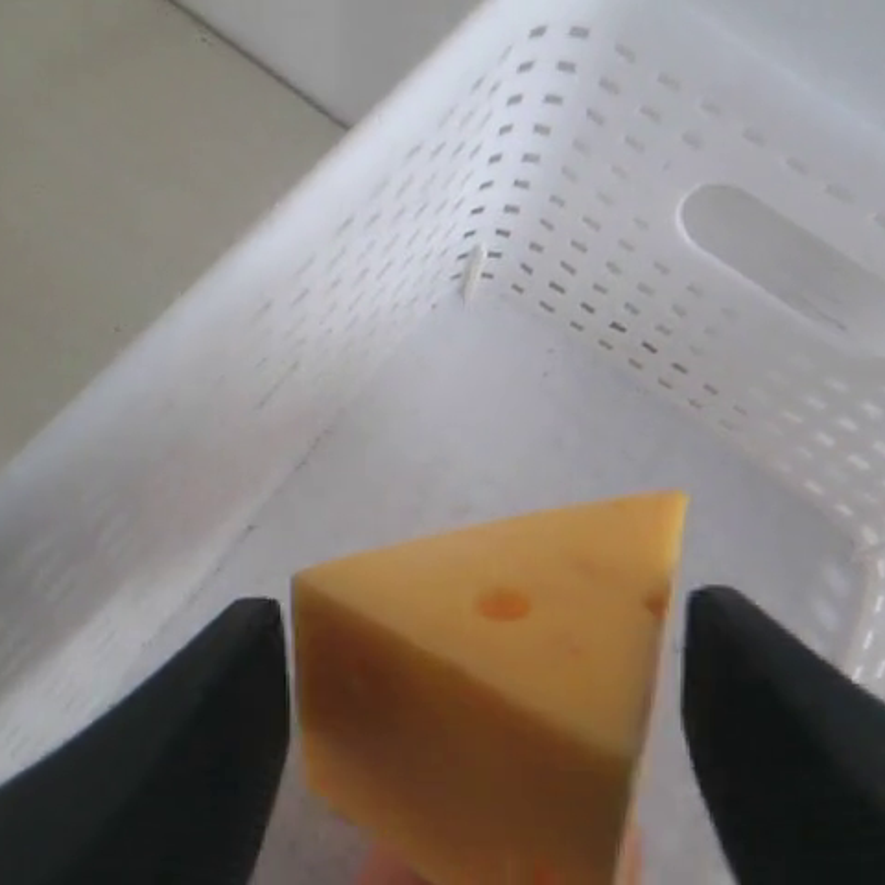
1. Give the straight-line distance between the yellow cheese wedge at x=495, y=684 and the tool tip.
~0.022 metres.
